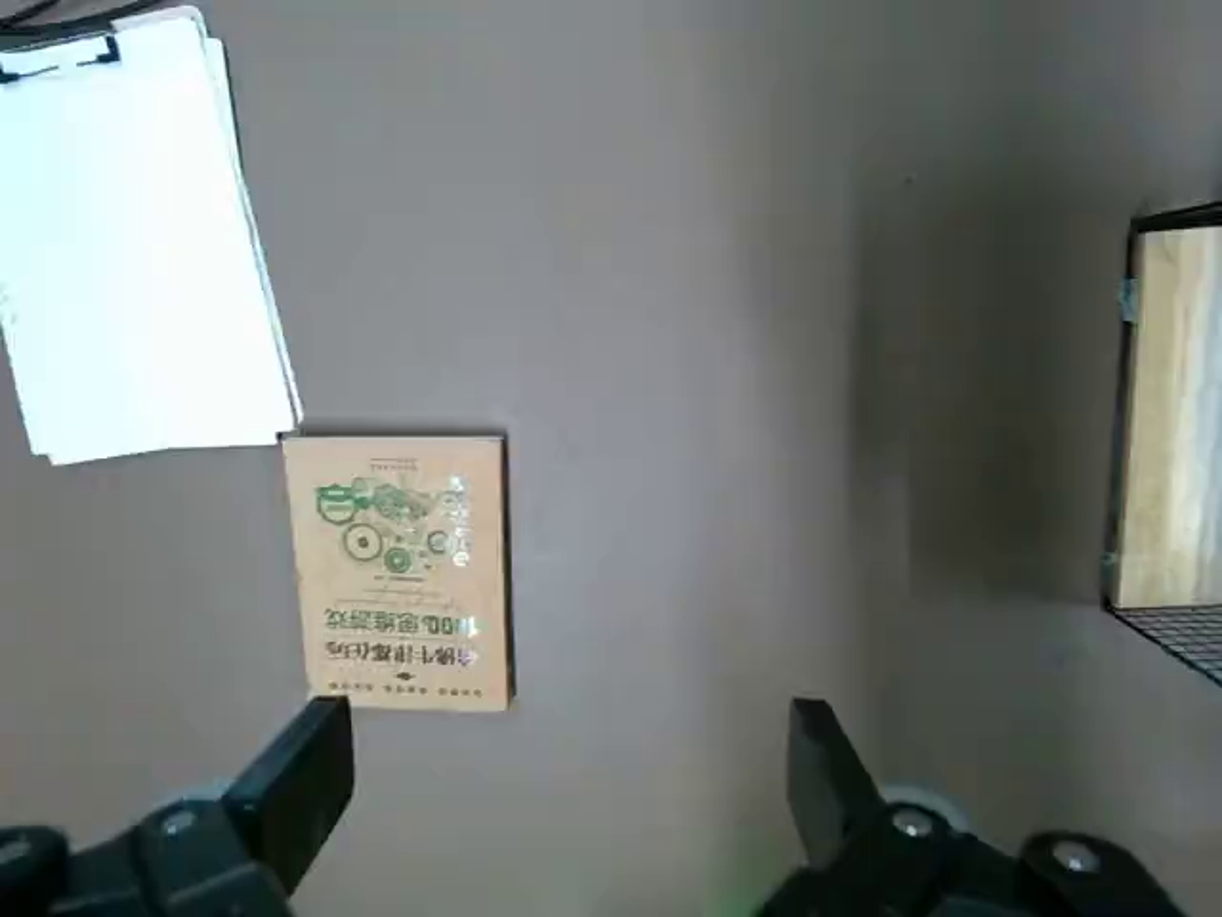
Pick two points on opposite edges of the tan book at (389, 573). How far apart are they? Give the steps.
True size ≈ 17.3 cm
Opposite edges: (299, 577), (505, 570)
Apparent size = √((505 − 299)² + (577 − 570)²) = 206 px
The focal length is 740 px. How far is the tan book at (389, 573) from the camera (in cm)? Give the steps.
Depth = focal length × true size ÷ apparent size = 740 × 17.3 ÷ 206 = 62.1 cm
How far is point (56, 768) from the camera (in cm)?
67.3
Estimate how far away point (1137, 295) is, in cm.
53.2
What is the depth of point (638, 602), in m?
0.61
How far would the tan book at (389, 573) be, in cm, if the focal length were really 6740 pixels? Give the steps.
Depth = focal length × true size ÷ apparent size = 6740 × 17.3 ÷ 206 = 566.0 cm
